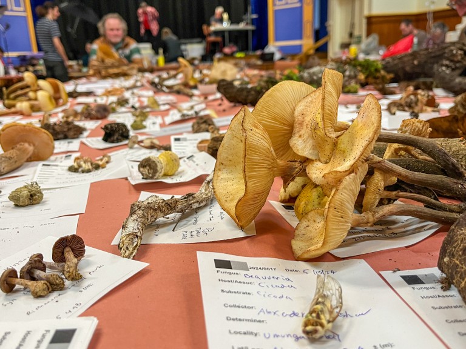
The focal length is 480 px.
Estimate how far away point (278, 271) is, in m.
0.363
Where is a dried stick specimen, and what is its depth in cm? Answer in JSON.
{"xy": [158, 212], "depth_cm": 42.6}
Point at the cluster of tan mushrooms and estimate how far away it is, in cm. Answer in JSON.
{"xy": [326, 164], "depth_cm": 35.0}
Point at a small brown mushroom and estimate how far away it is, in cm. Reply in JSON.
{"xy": [17, 149], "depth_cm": 61.7}
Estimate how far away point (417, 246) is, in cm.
38.7
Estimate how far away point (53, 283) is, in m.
0.339
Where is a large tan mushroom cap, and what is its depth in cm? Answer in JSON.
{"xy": [244, 169], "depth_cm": 35.2}
